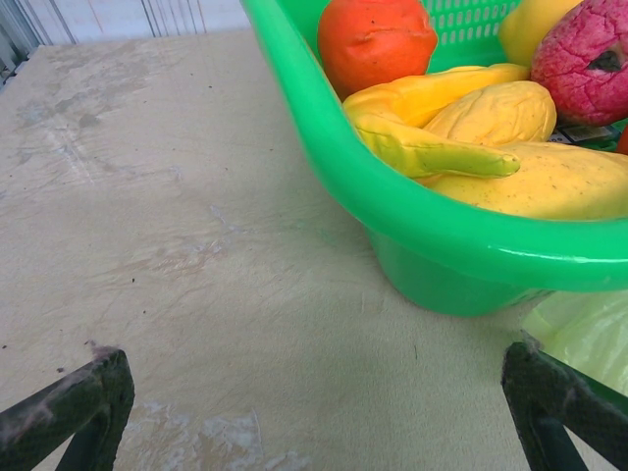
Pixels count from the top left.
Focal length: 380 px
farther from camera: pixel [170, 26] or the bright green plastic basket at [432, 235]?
Pixel [170, 26] is the farther one.
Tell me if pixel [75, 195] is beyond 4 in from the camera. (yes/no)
Yes
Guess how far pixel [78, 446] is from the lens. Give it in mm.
Around 81 mm.
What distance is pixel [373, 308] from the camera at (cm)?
The camera is 17.6 cm from pixel [373, 308].
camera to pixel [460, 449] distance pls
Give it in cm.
I'd estimate 13.9 cm.
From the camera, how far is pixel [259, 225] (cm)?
About 21.1 cm.
